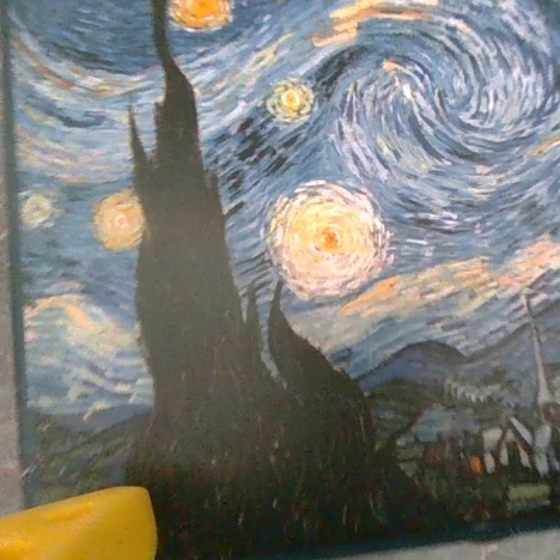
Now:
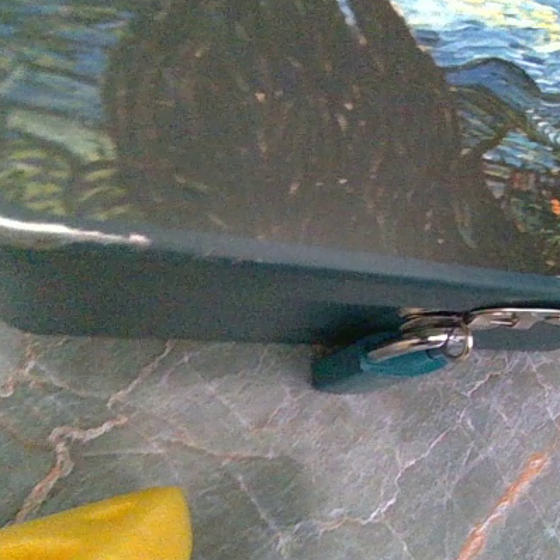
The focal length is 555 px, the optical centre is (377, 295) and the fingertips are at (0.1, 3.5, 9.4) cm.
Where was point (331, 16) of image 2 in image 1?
[259, 376]
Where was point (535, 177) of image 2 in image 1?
[452, 445]
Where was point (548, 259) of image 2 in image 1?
[465, 515]
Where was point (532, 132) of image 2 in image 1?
[450, 402]
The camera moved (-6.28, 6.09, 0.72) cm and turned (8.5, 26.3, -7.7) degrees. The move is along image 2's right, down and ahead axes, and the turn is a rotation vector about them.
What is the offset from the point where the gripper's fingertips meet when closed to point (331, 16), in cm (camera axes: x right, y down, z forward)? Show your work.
Same point in image 1: (259, 376)
Lens distortion: small
With the camera's turn undone = (259, 376) rotated by (-8.5, -26.3, 7.7) degrees = (-94, 454)
Parallax in y = 454 − 16 = 438 px
Pixels from centre = 454 − 295 = 159 px
Depth = (focal length × move down − pixels from centre × move ahead) ÷ parallax = (555 × 6.09 − 159 × 0.72) ÷ 438 = (3379.95 − 114.48) ÷ 438 = 3265.47 ÷ 438 = 7.5 cm
Right of the camera = (x − centre x) × depth ÷ focal length = (331 − 377) × 7.5 ÷ 555 = -0.6 cm
Down from the camera = (y − centre y) × depth ÷ focal length = (16 − 295) × 7.5 ÷ 555 = -3.8 cm
From the fingertips = (right, down, depth) − fingertips = (-0.6, -3.8, 7.5) − (0.1, 3.5, 9.4) = (-0.7, -7.3, -1.9) cm
Between the fingers? no
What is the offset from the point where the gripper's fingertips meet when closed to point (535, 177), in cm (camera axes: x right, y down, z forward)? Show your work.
Same point in image 1: (452, 445)
Lens distortion: small
With the camera's turn undone = (452, 445) rotated by (-8.5, -26.3, 7.7) degrees = (157, 542)
Parallax in x = 157 − 535 = -378 px
Pixels from centre = 157 − 377 = -220 px
Depth = (focal length × move right − pixels from centre × move ahead) ÷ parallax = (555 × (-6.28) − (-220) × 0.72) ÷ (-378) = (-3485.4 − (-158.4)) ÷ (-378) = -3327 ÷ (-378) = 8.8 cm
Right of the camera = (x − centre x) × depth ÷ focal length = (535 − 377) × 8.8 ÷ 555 = 2.5 cm
Down from the camera = (y − centre y) × depth ÷ focal length = (177 − 295) × 8.8 ÷ 555 = -1.9 cm
From the fingertips = (right, down, depth) − fingertips = (2.5, -1.9, 8.8) − (0.1, 3.5, 9.4) = (2.4, -5.4, -0.6) cm
Between the fingers? no
